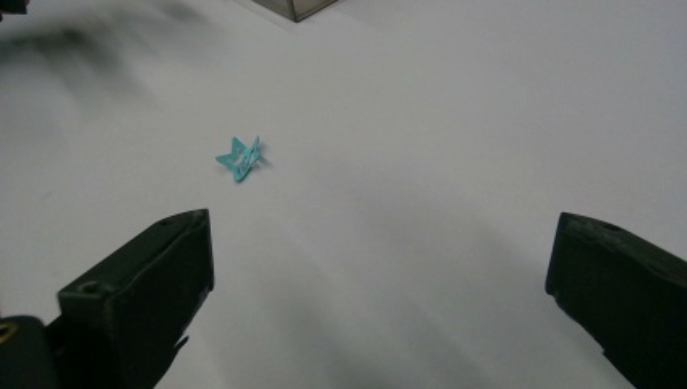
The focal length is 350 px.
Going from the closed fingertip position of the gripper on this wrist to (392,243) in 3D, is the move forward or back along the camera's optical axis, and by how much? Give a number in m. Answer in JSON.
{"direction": "forward", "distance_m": 0.043}

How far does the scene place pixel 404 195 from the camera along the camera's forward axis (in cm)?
17.2

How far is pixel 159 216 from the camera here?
17.9 centimetres

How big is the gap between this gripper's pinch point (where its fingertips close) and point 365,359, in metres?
0.055

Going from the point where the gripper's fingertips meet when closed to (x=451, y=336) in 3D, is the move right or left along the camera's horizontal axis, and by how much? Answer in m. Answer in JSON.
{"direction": "right", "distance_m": 0.031}

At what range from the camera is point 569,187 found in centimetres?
16.5

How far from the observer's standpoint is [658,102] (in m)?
0.194

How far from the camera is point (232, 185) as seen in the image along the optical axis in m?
0.187

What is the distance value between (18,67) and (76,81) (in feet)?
0.241

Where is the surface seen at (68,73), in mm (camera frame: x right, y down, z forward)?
(-221, -97, 282)

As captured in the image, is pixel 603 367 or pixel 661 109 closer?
pixel 603 367

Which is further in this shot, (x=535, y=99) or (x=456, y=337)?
(x=535, y=99)

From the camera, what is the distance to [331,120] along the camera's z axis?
0.212 m

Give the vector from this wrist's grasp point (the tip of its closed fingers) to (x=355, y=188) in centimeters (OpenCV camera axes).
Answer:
(-0.2, -0.9, 6.5)

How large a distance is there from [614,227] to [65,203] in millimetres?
241

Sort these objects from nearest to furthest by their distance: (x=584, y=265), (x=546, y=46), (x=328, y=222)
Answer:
(x=584, y=265) < (x=328, y=222) < (x=546, y=46)

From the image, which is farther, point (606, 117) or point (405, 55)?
point (405, 55)

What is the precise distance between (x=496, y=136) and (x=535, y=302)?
0.092 m

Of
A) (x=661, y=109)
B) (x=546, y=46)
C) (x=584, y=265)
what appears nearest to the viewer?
(x=584, y=265)

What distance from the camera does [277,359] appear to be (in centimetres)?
13.0

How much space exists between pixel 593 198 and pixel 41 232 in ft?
0.890

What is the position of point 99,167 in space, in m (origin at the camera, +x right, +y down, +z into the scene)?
(-0.144, -0.016, 0.207)

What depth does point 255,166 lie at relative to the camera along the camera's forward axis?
19.4 centimetres

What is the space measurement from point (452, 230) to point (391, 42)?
0.550ft

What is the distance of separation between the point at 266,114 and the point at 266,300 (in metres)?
0.123

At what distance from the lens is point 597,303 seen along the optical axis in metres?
0.076

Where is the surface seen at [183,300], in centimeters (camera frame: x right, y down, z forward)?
(-3.3, 2.2, 7.2)
